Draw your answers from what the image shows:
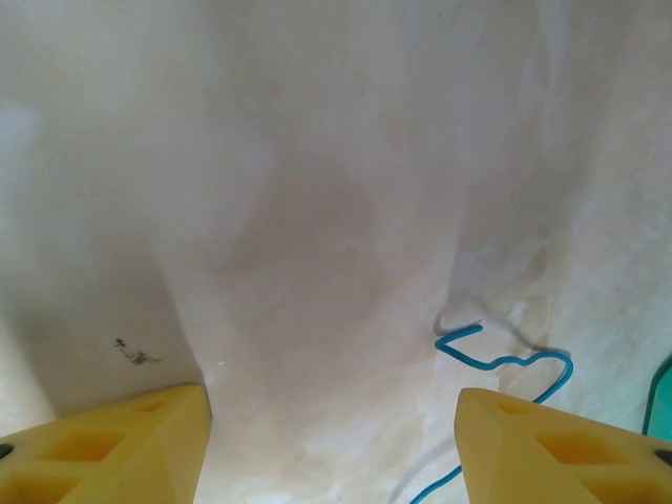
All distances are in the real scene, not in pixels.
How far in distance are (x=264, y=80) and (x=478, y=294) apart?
7.6 centimetres

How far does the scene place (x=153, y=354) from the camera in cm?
8.0

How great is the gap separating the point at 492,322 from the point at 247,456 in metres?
0.076

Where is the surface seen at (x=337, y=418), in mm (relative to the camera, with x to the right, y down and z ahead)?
(2, 44, 111)

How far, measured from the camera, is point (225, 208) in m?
0.071

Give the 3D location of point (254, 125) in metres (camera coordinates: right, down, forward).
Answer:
(-0.012, -0.021, 0.066)

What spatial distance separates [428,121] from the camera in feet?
0.256

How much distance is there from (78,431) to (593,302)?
14.5cm

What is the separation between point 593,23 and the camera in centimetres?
8.2

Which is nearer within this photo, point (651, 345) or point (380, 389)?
point (380, 389)

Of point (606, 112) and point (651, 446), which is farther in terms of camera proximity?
point (606, 112)

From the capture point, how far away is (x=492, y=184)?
9.2cm

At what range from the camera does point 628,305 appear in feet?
0.471

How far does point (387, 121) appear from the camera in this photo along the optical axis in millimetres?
75

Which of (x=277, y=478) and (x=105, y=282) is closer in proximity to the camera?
(x=105, y=282)

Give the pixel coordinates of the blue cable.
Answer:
(504, 361)

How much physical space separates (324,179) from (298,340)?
3.7 cm

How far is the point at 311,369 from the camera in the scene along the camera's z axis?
98mm
